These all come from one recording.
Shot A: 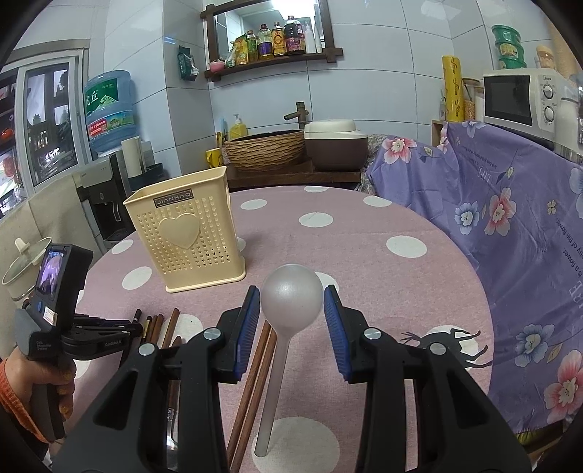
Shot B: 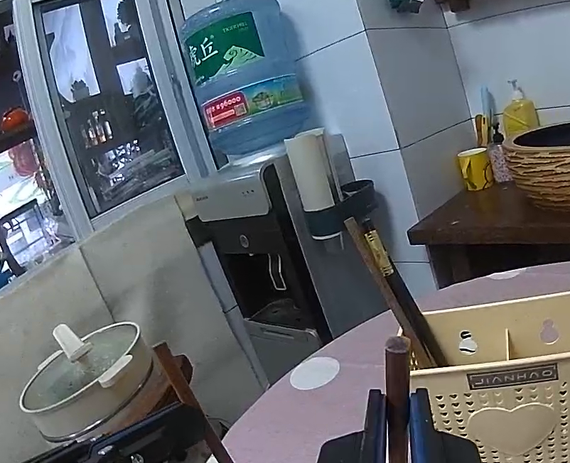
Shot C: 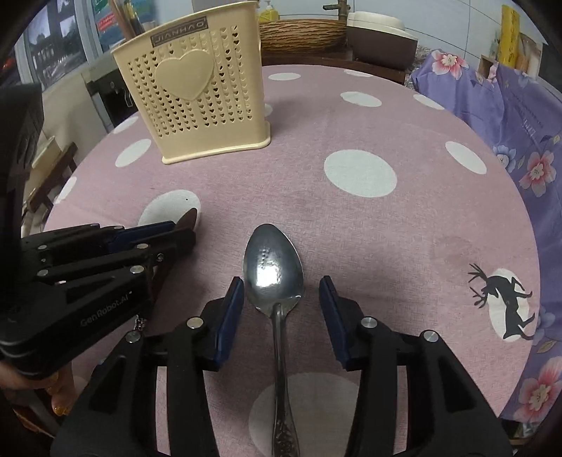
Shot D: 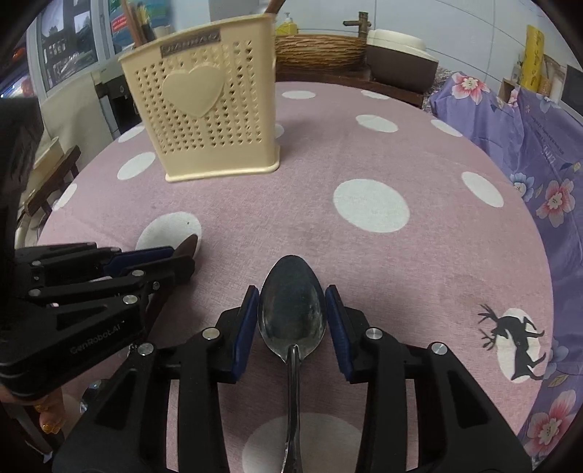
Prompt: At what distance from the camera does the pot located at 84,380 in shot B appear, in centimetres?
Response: 66.0 cm

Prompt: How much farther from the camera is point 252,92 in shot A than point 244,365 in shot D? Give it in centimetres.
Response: 99.8 cm

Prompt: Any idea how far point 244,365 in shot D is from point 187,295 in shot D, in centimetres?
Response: 8.6 cm

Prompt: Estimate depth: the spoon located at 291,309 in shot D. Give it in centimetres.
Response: 10.9 cm

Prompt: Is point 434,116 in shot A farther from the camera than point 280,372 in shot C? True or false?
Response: True

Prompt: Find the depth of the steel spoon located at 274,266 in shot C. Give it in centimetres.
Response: 12.1 cm

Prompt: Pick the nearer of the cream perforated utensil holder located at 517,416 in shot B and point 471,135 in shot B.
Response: The cream perforated utensil holder located at 517,416 in shot B

